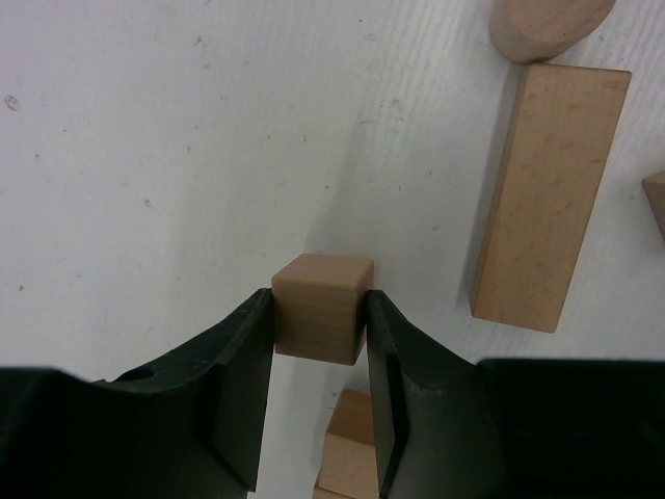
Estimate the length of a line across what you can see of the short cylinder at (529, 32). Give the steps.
Actual size ≈ 3.2 cm
Edge pixels: (489, 32), (591, 32)
Size in the image = 591 - 489 = 102 px
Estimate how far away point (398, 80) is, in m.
0.156
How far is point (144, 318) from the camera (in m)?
0.210
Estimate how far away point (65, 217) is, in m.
0.206
